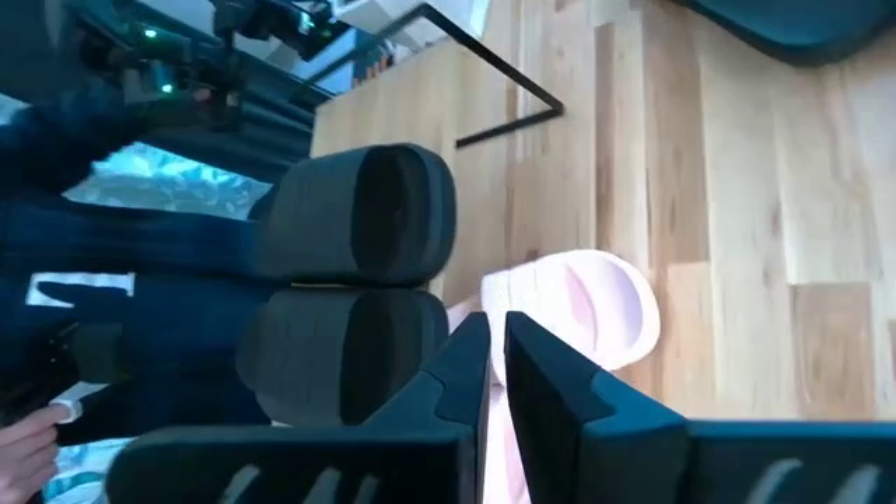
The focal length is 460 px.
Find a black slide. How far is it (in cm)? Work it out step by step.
Position in the image: (359, 223)
Edge pixels: (356, 150), (356, 284)
Span in pixels = 284 − 150 = 134 px
True span ≈ 9.0 cm
Depth = focal length × true span ÷ span in pixels = 460 × 9.0 ÷ 134 = 30.9 cm
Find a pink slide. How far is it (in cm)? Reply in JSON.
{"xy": [583, 293], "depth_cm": 35.2}
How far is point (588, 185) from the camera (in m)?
0.40
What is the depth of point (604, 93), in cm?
40.7
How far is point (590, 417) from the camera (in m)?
0.06
